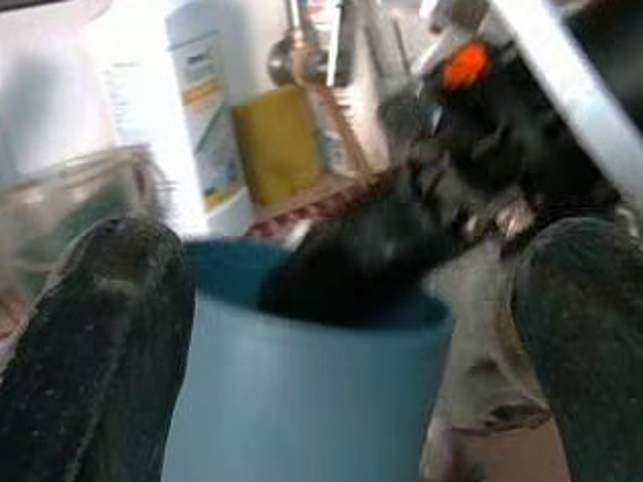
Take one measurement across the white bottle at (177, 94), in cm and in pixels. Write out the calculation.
Real span: about 8.5 cm
Endpoints: (110, 107), (224, 86)
Apparent span = sqrt((224 - 110)^2 + (107 - 86)^2) = 116 px
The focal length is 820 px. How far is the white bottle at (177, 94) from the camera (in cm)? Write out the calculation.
Distance = focal length * real span / apparent span = 820 * 8.5 / 116 = 60.1 cm
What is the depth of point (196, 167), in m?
0.59
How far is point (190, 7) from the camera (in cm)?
57.9
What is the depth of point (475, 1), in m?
0.21
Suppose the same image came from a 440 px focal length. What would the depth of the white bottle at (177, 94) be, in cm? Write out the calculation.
Distance = focal length * real span / apparent span = 440 * 8.5 / 116 = 32.2 cm
